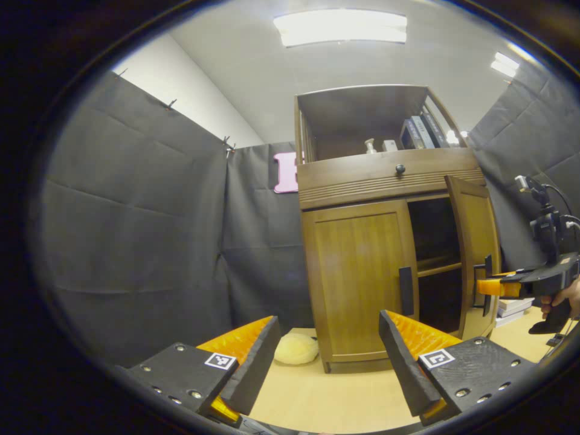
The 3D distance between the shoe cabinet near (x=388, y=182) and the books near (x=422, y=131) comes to 0.44 m.
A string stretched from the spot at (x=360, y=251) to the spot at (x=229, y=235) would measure 0.96 m.
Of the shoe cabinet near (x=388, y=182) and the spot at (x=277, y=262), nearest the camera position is the shoe cabinet near (x=388, y=182).
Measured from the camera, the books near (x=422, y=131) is 0.60 m away.
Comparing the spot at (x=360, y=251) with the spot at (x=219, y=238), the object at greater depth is the spot at (x=219, y=238).
